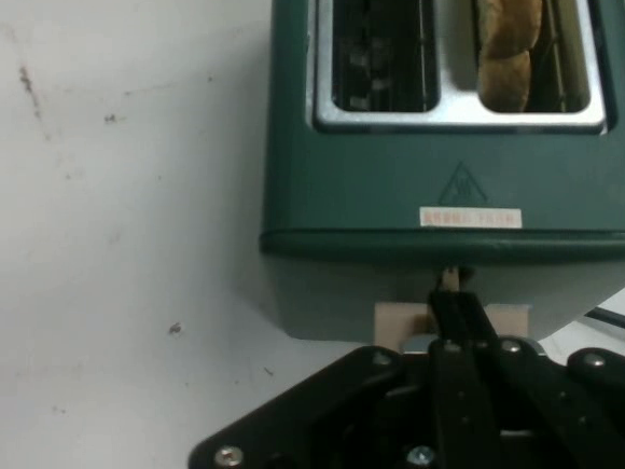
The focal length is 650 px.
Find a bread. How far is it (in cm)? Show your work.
Pixel: (503, 78)
Edge pixels: (478, 81), (530, 81)
Size in pixels = 530 - 478 = 52 px
Real size ≈ 1.6 cm
Distance = focal length * real size / size in pixels = 650 * 1.6 / 52 = 20.0 cm
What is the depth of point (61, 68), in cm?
40.5
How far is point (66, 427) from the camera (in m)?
0.327
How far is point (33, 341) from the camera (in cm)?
34.2
